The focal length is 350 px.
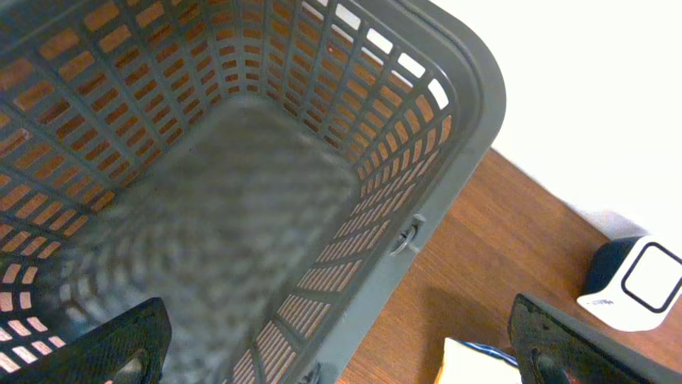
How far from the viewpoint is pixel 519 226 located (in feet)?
1.823

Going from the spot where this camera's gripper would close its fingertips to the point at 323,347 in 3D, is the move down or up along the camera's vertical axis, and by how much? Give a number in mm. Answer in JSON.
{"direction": "down", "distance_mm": 50}

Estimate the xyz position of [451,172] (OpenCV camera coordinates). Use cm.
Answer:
(7.4, -1.4, 23.4)

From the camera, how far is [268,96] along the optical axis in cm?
48.8

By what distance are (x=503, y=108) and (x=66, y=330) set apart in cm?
47.9

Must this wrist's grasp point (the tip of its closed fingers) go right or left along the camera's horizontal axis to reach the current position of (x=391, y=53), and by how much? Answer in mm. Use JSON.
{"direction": "right", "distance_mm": 46}

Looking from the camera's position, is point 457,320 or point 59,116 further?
point 457,320

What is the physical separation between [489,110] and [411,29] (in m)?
0.094

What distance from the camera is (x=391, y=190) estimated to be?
1.092 feet

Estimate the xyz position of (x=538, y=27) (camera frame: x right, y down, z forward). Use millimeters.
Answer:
(236, -198, 411)

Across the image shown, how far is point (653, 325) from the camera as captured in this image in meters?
0.482

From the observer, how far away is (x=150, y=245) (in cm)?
41.0

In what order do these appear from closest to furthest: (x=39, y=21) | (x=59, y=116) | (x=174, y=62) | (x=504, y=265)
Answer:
(x=39, y=21) < (x=59, y=116) < (x=174, y=62) < (x=504, y=265)

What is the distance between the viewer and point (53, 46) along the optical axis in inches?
9.92

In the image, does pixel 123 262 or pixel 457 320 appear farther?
pixel 457 320

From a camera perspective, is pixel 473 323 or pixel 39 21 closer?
pixel 39 21

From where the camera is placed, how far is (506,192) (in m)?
0.571

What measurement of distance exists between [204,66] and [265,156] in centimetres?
13.3

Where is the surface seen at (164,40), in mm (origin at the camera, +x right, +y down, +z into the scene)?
(-169, -145, 327)

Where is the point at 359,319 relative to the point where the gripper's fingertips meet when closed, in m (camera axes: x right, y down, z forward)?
(0.011, 0.038, 0.101)

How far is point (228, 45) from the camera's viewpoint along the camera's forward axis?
1.310 ft

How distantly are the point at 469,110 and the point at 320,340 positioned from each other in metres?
0.196

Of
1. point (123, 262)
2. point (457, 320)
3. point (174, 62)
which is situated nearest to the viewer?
point (174, 62)

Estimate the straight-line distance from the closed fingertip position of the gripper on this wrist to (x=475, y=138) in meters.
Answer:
0.192

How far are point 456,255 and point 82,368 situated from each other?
508mm

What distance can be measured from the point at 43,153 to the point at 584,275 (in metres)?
0.721

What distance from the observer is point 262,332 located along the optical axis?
39.2 centimetres
